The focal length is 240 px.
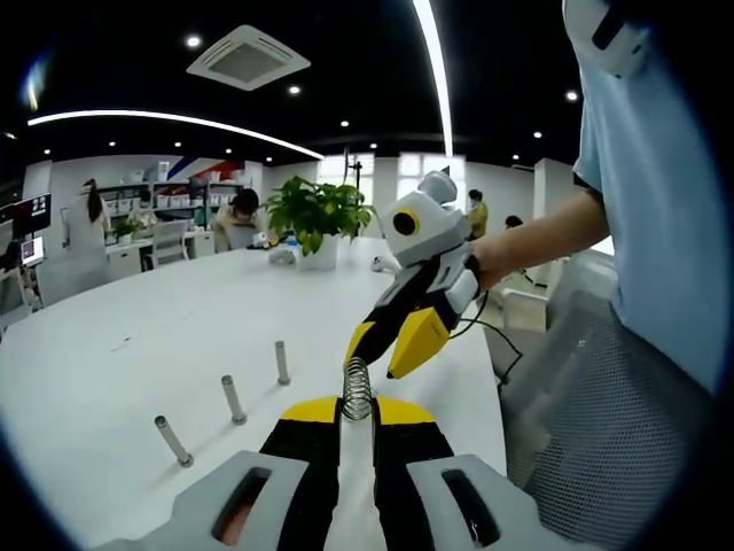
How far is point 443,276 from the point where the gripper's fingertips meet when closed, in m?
0.111

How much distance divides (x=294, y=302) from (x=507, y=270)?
0.437 metres

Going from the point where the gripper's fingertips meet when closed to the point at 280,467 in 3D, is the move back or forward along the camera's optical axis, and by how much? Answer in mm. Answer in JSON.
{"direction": "back", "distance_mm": 66}

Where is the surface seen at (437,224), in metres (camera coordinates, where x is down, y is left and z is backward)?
(-0.053, -0.067, -0.200)

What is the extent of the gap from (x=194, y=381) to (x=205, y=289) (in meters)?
0.419

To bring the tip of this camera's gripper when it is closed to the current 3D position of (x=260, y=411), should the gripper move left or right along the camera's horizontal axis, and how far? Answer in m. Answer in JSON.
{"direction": "left", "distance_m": 0.111}

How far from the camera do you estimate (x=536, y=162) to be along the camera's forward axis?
364.9 centimetres

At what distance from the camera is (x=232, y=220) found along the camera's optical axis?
4.688 ft

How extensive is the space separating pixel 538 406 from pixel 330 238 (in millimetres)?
746

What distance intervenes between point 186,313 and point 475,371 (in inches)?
21.83

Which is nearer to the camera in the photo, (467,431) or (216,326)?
(467,431)

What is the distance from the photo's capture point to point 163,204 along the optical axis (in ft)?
12.220

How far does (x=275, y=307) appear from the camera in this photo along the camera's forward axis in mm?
503

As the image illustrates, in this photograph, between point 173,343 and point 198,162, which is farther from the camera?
point 198,162

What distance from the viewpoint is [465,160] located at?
4.518 m

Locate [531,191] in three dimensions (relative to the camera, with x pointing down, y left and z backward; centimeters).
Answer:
(-206.2, -372.3, -403.5)

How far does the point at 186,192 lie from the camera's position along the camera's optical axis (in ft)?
13.376

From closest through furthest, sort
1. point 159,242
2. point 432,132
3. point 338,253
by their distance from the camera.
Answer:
point 338,253 → point 159,242 → point 432,132

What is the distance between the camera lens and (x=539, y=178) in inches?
125.50

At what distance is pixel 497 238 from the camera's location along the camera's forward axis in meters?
0.253

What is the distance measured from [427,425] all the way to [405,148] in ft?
19.505

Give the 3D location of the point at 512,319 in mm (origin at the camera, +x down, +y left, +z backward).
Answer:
(186, -822, -1127)

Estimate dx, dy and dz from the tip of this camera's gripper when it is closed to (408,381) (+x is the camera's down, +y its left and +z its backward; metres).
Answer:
(0.064, -0.057, -0.173)

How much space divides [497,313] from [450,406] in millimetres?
2639

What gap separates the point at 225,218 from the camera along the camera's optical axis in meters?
1.400

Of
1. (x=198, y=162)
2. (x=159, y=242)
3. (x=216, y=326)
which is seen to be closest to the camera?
(x=216, y=326)

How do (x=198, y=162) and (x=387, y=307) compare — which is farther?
(x=198, y=162)
